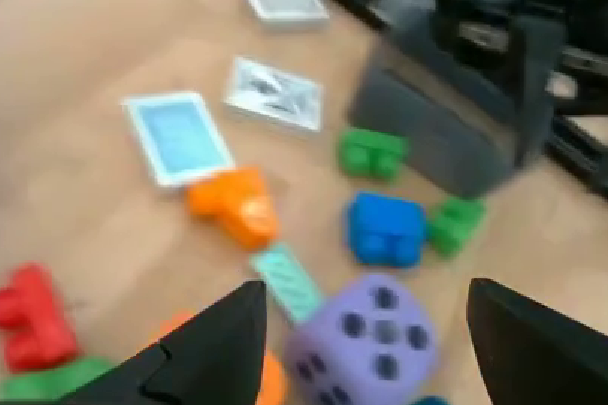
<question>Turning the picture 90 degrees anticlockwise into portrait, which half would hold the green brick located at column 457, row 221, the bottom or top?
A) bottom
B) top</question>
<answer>B</answer>
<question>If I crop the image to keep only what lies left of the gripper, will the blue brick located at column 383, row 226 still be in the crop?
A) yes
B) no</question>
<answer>B</answer>
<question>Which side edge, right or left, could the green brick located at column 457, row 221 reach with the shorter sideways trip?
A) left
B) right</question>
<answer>B</answer>
